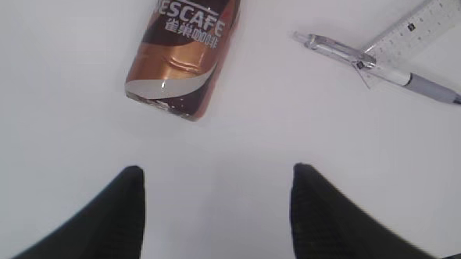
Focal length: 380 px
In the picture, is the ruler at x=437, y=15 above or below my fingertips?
above
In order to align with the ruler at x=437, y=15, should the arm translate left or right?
right
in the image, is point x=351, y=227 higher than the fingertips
no
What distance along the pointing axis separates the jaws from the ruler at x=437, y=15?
about 20.2 cm
